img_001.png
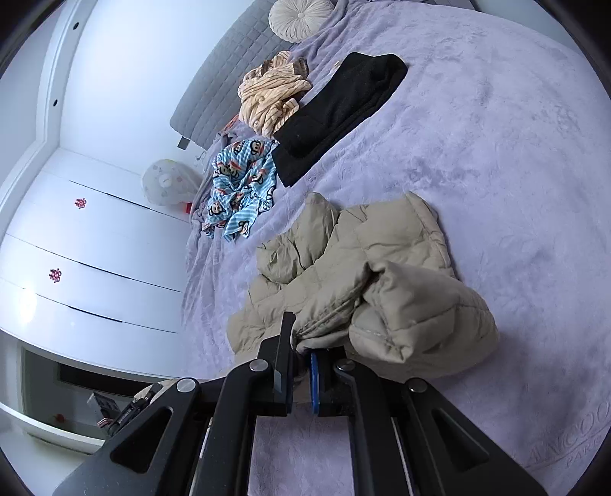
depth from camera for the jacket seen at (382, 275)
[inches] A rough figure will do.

about 3 inches

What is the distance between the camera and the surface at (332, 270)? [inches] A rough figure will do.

about 15 inches

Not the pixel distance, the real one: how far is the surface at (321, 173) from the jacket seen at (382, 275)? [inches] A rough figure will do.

about 21 inches

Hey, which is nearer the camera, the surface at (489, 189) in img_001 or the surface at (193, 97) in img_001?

the surface at (489, 189) in img_001

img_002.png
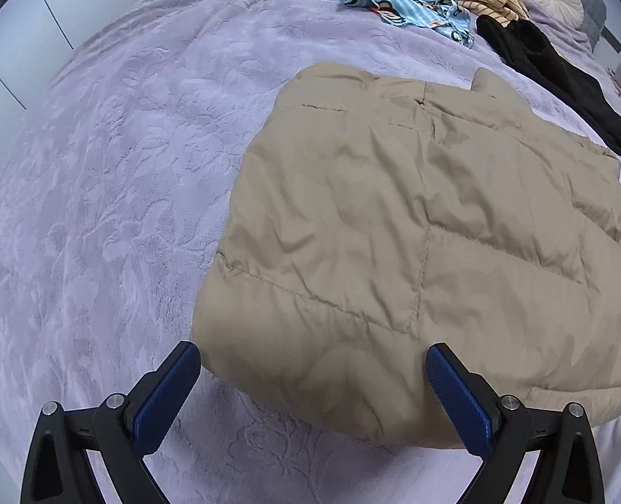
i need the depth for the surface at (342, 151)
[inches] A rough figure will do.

about 6 inches

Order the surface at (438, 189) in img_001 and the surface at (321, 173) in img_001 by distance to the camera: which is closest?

the surface at (438, 189) in img_001

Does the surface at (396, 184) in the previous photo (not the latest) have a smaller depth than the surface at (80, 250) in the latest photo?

no

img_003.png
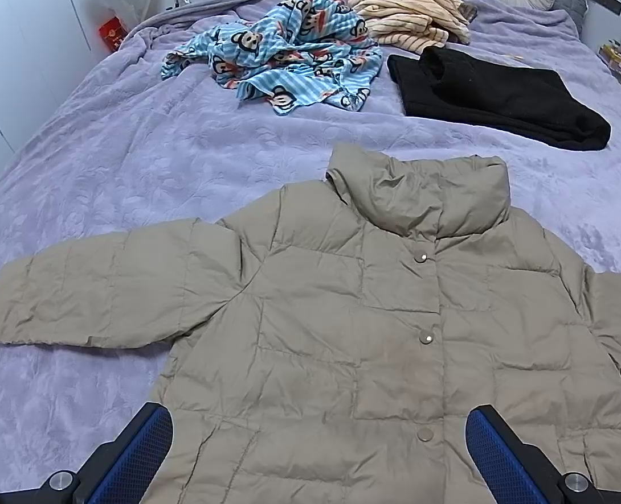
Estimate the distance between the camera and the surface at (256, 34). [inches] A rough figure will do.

about 24 inches

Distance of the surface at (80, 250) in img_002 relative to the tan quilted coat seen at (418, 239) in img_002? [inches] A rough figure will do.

about 11 inches

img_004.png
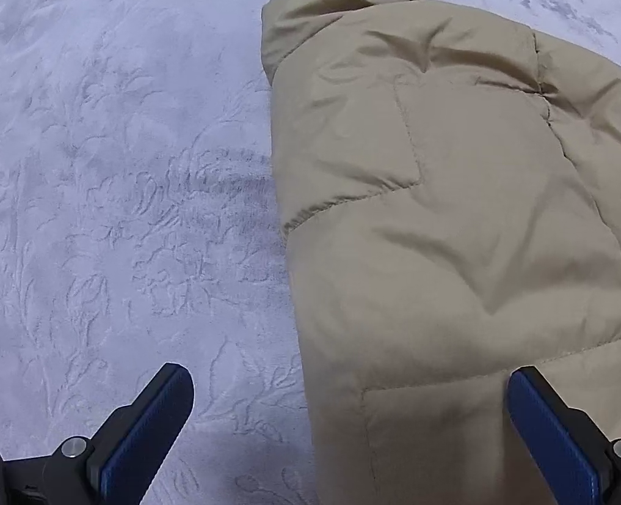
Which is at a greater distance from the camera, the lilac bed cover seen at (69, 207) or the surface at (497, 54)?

the lilac bed cover seen at (69, 207)

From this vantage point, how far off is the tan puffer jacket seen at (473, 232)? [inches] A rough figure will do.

about 5 inches

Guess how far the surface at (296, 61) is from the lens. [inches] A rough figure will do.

about 7 inches

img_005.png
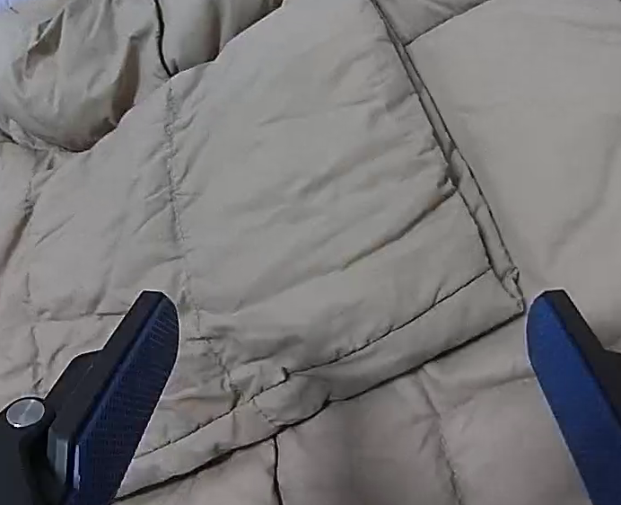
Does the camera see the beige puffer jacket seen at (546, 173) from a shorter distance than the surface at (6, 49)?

yes

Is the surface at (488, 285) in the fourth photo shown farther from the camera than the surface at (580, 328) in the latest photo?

yes

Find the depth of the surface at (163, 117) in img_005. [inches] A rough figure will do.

about 8 inches

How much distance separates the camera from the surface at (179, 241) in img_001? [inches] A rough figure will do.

about 83 inches

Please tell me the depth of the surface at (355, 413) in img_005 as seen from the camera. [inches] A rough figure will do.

about 7 inches

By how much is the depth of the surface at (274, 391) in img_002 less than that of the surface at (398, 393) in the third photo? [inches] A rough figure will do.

7 inches

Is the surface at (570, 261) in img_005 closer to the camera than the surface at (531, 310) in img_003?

yes

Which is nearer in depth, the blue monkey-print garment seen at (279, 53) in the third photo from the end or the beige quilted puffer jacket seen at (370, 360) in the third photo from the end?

the beige quilted puffer jacket

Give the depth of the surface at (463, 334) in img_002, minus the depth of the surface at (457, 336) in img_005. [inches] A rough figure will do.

-2 inches

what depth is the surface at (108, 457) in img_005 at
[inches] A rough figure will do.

about 3 inches

